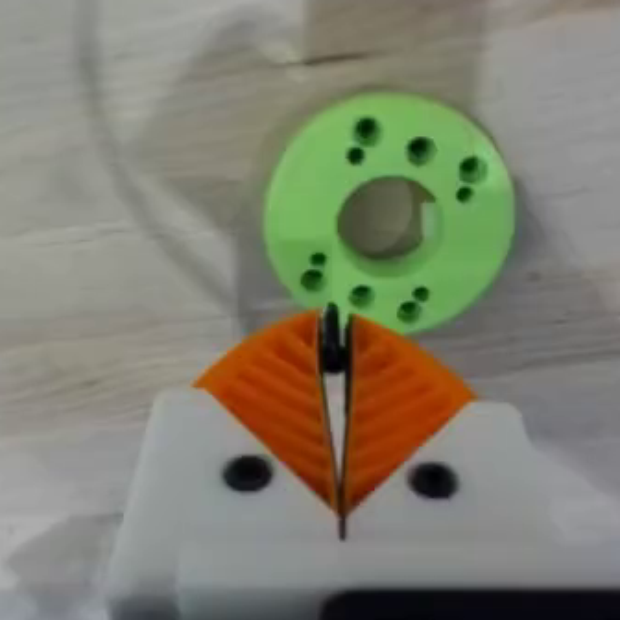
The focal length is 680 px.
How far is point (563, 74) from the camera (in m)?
0.235
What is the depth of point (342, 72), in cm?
23.5
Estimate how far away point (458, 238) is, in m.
0.240
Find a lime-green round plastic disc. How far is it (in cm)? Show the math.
Pixel: (386, 133)
Edges: (271, 177), (512, 240)
Size in pixels = sqrt((512 - 271)**2 + (240 - 177)**2) = 249 px
True size ~ 8.8 cm
Distance from the camera = focal length * true size / size in pixels = 680 * 8.8 / 249 = 24.0 cm
